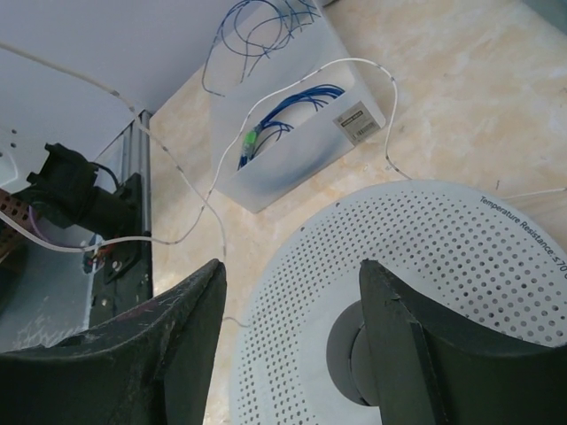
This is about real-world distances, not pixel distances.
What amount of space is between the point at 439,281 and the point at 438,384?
0.423 feet

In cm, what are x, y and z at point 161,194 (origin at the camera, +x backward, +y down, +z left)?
(-58.2, -2.7, 18.1)

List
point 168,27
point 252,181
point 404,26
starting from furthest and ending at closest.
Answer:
point 168,27, point 404,26, point 252,181

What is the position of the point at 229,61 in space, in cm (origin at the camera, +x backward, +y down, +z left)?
(-57.7, -22.5, 8.1)

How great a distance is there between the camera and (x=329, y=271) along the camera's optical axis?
0.759ft

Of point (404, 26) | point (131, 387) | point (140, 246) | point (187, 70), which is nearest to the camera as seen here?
point (131, 387)

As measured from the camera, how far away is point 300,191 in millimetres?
386

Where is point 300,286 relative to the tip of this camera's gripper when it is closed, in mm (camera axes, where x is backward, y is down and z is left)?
(-92, 25, -7)

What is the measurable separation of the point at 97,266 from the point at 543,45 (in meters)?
0.608

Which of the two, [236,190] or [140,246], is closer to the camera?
[236,190]

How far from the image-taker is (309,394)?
20.2cm

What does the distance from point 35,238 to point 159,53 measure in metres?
0.400

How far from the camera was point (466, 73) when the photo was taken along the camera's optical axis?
1.052ft

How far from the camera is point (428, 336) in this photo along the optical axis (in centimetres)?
7.5

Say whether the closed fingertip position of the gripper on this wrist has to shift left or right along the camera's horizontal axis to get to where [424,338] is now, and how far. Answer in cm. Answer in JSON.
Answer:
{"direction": "right", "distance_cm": 2.4}

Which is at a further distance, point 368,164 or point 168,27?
point 168,27

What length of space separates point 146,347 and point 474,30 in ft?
1.254

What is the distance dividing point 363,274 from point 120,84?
0.767 meters

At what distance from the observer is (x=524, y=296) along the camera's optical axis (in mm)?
158

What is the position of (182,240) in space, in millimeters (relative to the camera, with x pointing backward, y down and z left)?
(-485, 35, 126)

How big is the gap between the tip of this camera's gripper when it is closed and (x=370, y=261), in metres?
0.029

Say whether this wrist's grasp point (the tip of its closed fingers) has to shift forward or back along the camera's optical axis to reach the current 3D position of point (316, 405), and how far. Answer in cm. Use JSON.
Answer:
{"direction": "forward", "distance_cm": 4.8}

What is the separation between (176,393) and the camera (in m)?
0.090

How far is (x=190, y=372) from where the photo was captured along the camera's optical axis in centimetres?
10.1

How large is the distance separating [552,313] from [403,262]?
7.2 centimetres

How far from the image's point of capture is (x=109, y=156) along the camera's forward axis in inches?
31.74

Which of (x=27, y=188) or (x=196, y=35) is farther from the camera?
(x=196, y=35)
